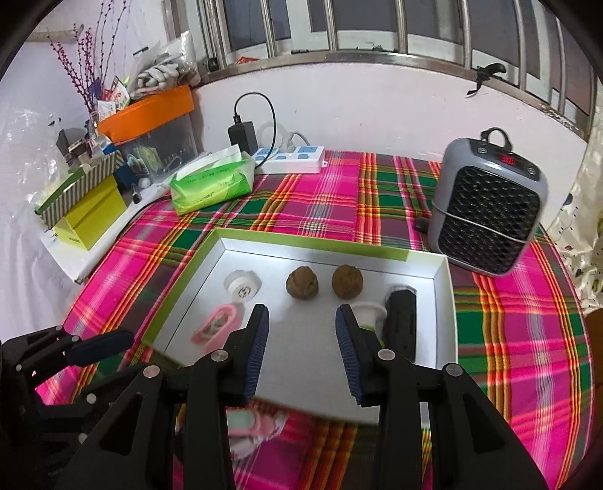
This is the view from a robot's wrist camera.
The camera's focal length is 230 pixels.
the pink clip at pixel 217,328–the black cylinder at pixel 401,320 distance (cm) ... 14.9
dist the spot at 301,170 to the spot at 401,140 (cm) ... 23.3
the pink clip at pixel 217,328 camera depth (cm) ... 17.8
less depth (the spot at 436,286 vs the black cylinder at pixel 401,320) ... black cylinder at pixel 401,320
